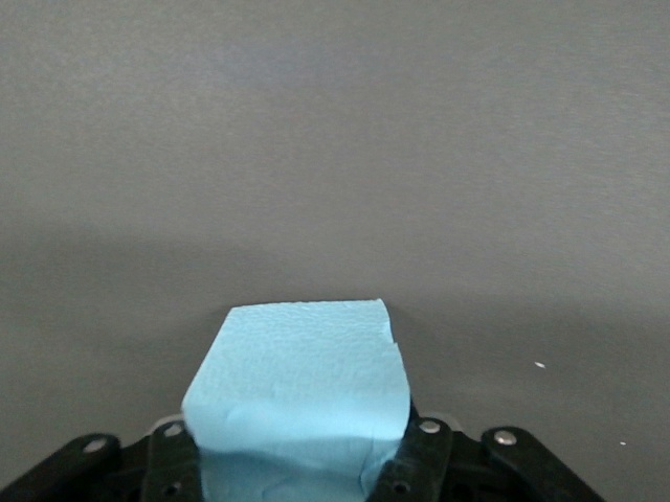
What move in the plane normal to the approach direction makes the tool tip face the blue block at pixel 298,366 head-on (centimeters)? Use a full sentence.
The planar move that aligns the end effector with the blue block at pixel 298,366 is 0.2 cm to the left and 3.0 cm up.
